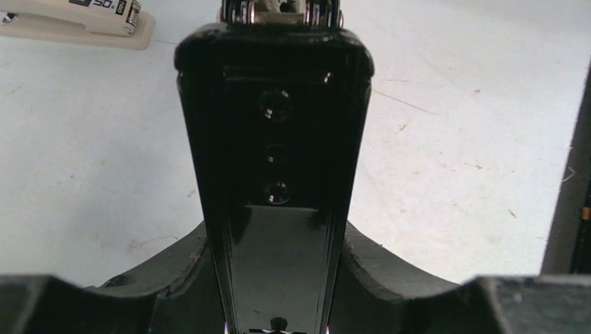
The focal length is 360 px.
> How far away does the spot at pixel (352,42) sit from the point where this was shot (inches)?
2.5 in
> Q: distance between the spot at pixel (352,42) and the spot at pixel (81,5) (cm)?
27.9 cm
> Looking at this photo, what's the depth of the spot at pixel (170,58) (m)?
0.291 m
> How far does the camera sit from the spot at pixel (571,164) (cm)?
26.0 cm
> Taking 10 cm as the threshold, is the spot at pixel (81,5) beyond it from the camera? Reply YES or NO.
YES
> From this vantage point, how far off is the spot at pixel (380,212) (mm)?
255 mm
